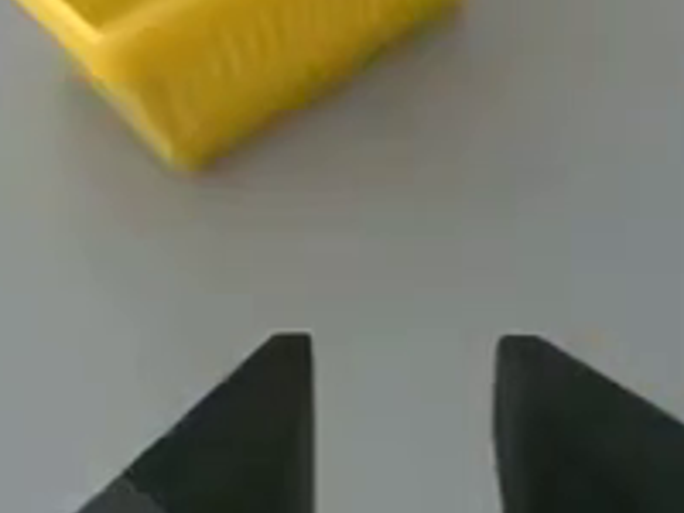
Q: Which one is more in the foreground, pixel [542, 473] or pixel [316, 100]?
A: pixel [542, 473]
Q: Is the camera more than 0.75 metres away from pixel [559, 292]?
A: no
Q: Say the depth of pixel [340, 247]. Give it in m. Digits only.
A: 0.357
Q: Report the depth value at pixel [364, 494]. Give it in m. Digits only.
A: 0.309
Q: Camera-to-pixel [56, 312] range? Give it in m. Digits only.
A: 0.347
Q: Estimate how far from the lens pixel [275, 388] is. Give it in m. Digits only.
A: 0.091
